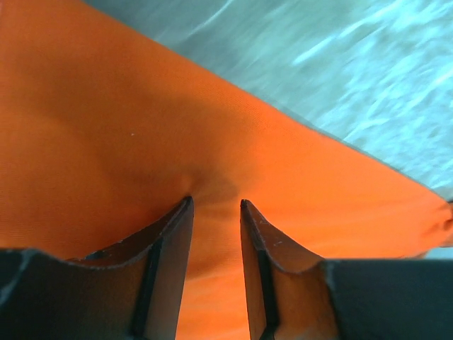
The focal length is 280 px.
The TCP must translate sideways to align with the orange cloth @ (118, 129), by four centimetres to the left.
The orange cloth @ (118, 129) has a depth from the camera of eleven centimetres.
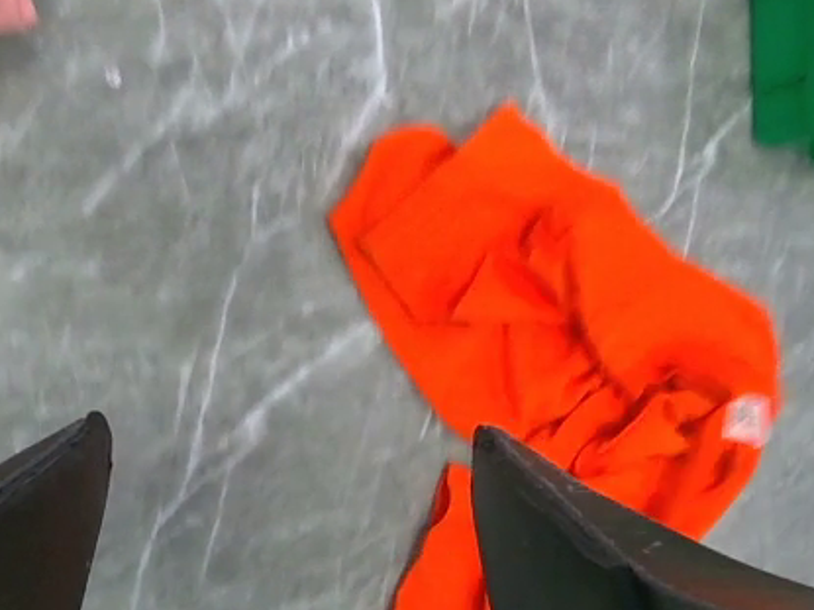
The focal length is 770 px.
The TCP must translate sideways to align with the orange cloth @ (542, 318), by thirteen centimetres to the right.
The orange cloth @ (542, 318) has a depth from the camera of forty-two centimetres.
